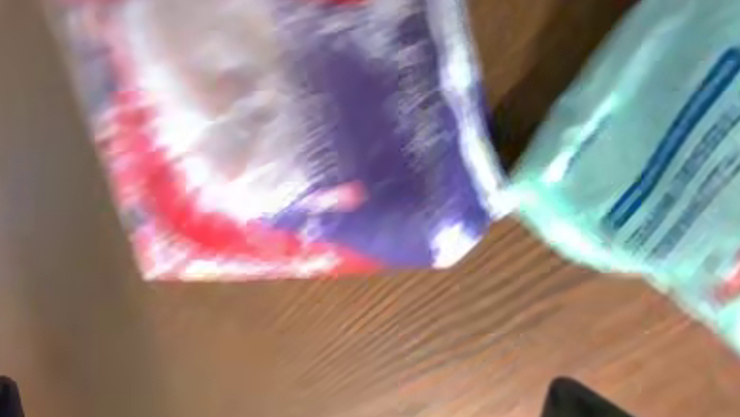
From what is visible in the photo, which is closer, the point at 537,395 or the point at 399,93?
the point at 399,93

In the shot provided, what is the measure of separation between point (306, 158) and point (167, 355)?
209 millimetres

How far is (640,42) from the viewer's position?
0.530 ft

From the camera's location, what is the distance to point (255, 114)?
15.9 cm

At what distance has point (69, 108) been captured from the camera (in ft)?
0.92

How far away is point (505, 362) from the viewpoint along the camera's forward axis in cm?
23.2

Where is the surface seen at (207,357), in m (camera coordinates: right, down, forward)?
(-0.083, 0.076, 0.306)

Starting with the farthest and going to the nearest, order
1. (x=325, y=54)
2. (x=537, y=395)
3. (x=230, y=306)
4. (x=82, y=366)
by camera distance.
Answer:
1. (x=82, y=366)
2. (x=230, y=306)
3. (x=537, y=395)
4. (x=325, y=54)

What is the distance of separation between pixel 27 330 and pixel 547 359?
0.33 metres

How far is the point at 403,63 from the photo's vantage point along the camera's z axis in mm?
142

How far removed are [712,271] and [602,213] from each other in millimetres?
26

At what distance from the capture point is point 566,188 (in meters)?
0.17

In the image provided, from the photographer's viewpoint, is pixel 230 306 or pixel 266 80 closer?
pixel 266 80

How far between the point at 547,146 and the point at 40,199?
27.4 centimetres

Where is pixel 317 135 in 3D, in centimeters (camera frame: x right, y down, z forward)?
(-1.4, -1.8, 15.5)

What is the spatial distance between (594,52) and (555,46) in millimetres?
11

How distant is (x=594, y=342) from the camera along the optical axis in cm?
21.4

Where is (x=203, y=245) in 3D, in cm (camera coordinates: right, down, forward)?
(-5.3, 1.2, 19.0)

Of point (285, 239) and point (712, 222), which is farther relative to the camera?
point (285, 239)

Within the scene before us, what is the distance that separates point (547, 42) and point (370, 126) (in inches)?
2.63

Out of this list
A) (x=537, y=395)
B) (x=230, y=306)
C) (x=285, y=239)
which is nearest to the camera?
(x=285, y=239)

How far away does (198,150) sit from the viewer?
0.568 feet

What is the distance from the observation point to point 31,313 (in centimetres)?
37.3
